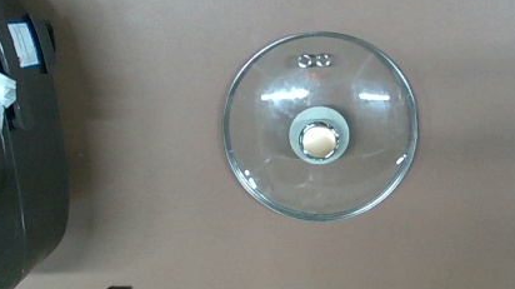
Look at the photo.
Query: would the lid @ column 321, row 113 be more than 30 centimetres across
Result: No.
Query: Checking: how far is the lid @ column 321, row 113 from my camera right now in cm? No need to be exact. Spell it out.
Result: Fifty-seven centimetres.
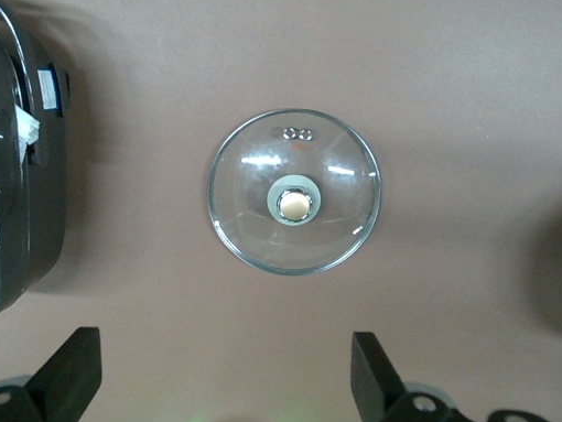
Query: Checking: how far is the lid @ column 295, row 176 from my camera right now in cm? No need to be exact. Spell it out.
Result: Fifty-seven centimetres.
